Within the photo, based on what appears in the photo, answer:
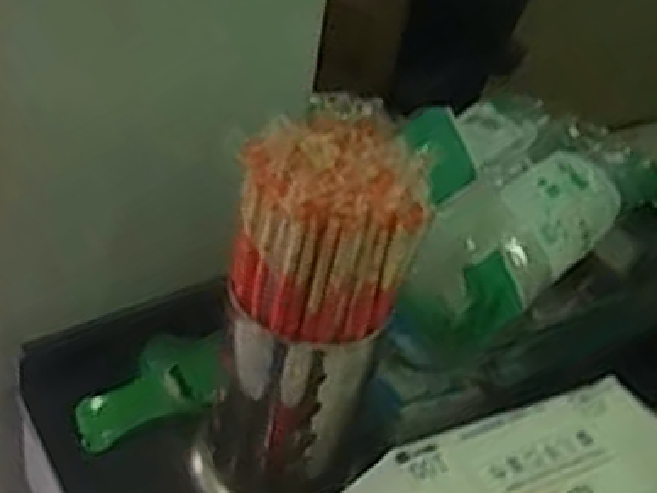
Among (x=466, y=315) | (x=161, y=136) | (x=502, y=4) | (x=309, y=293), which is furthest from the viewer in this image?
(x=502, y=4)

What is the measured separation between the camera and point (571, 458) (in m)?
0.61

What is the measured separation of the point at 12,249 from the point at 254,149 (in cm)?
36.4

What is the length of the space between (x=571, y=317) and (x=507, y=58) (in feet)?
3.58

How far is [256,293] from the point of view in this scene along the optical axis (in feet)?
1.77

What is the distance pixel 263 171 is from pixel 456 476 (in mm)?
212

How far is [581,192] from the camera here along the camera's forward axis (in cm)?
68.9

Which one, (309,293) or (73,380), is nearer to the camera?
(309,293)

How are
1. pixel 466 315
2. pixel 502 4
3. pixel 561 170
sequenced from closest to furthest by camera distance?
pixel 466 315
pixel 561 170
pixel 502 4

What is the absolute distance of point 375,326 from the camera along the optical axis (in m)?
0.56

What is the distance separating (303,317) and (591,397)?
0.745 ft

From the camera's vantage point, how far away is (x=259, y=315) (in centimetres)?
54.4

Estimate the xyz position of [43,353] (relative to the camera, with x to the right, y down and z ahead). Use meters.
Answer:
(-0.206, 0.078, 0.682)

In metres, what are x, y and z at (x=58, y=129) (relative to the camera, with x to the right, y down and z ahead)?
(-0.211, -0.090, 0.725)

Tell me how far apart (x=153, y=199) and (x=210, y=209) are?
0.176 feet

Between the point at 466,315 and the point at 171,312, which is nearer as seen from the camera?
the point at 466,315

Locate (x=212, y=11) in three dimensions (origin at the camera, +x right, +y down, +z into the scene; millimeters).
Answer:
(-84, -171, 682)

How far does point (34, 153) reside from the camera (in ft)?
2.41

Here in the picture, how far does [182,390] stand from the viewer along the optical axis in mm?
695

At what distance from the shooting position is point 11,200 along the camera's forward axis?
2.488 ft

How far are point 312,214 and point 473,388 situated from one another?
0.39 meters

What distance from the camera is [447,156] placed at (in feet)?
1.95

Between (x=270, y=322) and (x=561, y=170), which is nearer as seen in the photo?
(x=270, y=322)
